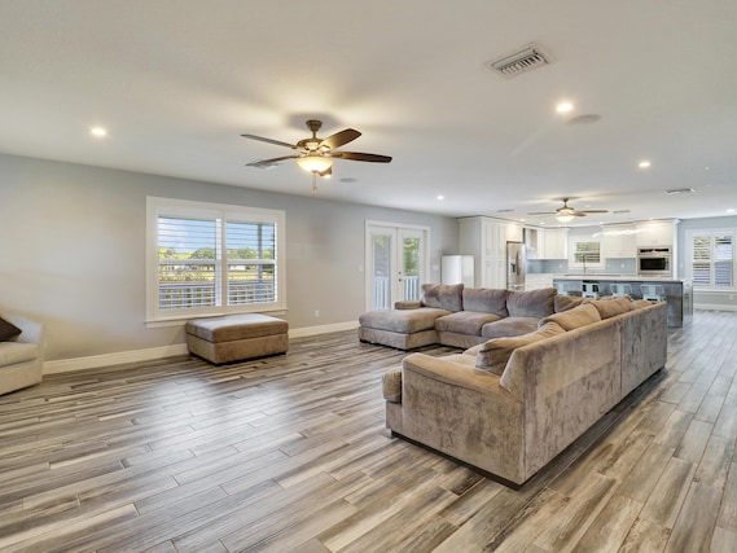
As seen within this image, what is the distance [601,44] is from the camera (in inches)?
89.3

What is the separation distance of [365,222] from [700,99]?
5686mm

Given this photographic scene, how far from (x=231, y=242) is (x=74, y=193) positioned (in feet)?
6.72

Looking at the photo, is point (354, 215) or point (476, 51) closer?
point (476, 51)

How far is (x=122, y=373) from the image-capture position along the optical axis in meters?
4.66

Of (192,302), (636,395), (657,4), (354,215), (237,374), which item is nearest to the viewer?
(657,4)

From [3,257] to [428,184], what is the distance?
18.1 ft

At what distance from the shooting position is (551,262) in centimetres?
1303

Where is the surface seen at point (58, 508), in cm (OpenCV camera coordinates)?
(-166, 124, 208)

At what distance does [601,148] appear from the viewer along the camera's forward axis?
4232 millimetres

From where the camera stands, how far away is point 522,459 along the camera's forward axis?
2.15 metres

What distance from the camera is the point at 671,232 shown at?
10.3 m

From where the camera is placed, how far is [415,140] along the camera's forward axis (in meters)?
4.00

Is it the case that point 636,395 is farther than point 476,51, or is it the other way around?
point 636,395

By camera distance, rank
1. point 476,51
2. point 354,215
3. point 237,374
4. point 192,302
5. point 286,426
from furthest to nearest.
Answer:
point 354,215
point 192,302
point 237,374
point 286,426
point 476,51

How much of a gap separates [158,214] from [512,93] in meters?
4.83

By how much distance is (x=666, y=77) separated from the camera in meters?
2.65

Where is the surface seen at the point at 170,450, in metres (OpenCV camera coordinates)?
(-1.39, 1.22, 2.73)

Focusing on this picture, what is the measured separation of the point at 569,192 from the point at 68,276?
298 inches

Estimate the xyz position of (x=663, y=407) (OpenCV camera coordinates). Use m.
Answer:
(2.62, 1.16, 3.41)

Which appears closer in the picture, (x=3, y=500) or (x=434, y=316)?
(x=3, y=500)

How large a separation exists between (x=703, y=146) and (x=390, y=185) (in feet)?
12.7

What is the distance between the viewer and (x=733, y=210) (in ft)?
29.5
